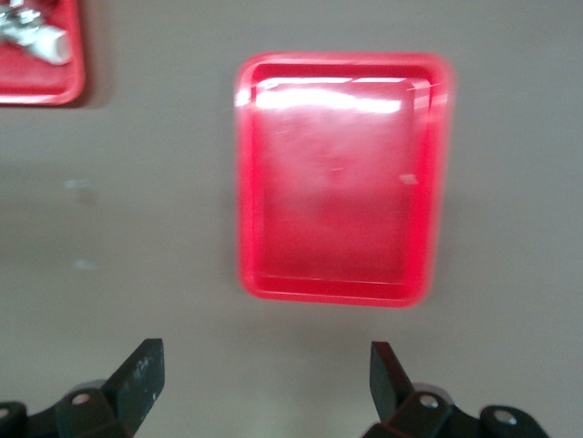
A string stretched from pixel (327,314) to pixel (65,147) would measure 47.0 cm.
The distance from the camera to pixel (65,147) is 52.5 cm.
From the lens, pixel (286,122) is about 48.2 cm away.
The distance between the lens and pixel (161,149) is 51.1 cm.
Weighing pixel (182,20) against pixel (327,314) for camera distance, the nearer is pixel (182,20).
